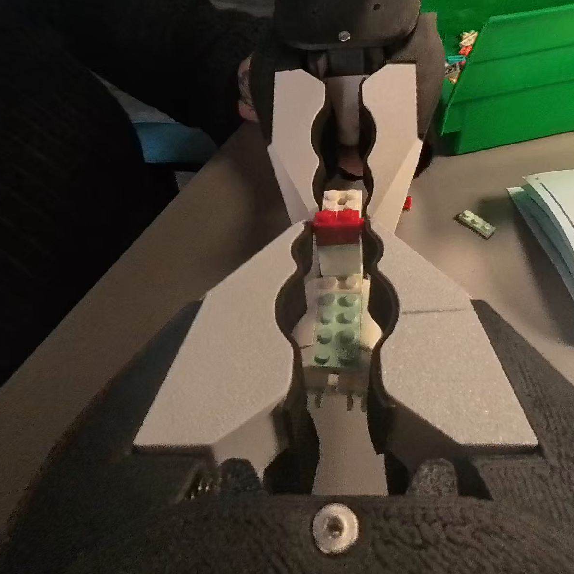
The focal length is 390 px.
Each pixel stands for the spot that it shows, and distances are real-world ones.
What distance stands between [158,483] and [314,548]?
0.088ft

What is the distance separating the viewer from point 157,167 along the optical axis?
0.543 meters

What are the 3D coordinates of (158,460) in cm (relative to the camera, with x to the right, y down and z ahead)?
(-2.0, 2.7, 6.8)

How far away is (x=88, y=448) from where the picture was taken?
7.1 centimetres

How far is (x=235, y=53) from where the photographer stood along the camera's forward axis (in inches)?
12.39

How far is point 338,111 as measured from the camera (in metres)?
0.206

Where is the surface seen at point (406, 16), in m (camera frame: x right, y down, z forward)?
(0.057, -0.129, 0.167)

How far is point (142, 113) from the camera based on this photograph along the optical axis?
3.185 feet

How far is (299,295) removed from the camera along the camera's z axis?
0.107 metres

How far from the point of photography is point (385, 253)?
111 millimetres

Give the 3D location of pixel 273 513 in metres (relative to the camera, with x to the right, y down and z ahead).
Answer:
(-0.001, 0.030, 0.055)

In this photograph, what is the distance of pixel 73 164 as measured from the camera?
282mm

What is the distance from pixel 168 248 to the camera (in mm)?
281
